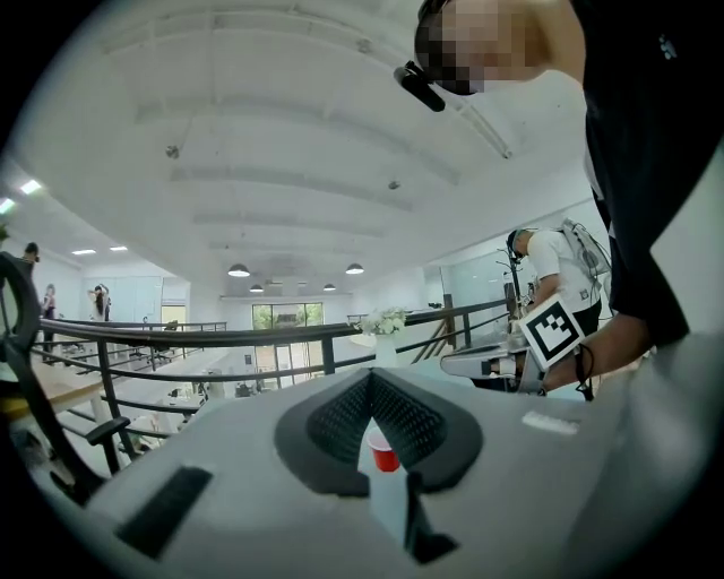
<question>how about the point at (308, 157), is it farther than 100 cm from the camera</question>
<answer>Yes</answer>
<question>Which one is closer to the lens, the point at (253, 264) or the point at (476, 156), in this image?</question>
<answer>The point at (476, 156)</answer>
<question>Please tell me the depth of the point at (477, 308) as seen from the camera.</question>
<answer>~172 cm</answer>
<question>Depth reading at the point at (252, 305)?</question>
<answer>~582 cm</answer>
<question>So how far away from us is the point at (440, 164) in this picture?</question>
<answer>~269 cm</answer>
<question>Range to the point at (235, 149)?</question>
<answer>~187 cm</answer>
